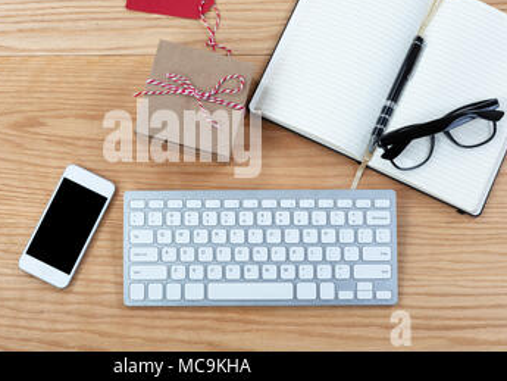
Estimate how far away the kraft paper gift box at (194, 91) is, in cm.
65.2
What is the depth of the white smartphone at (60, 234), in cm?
67.8
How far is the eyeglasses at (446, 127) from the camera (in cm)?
64.2
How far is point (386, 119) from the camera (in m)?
0.656
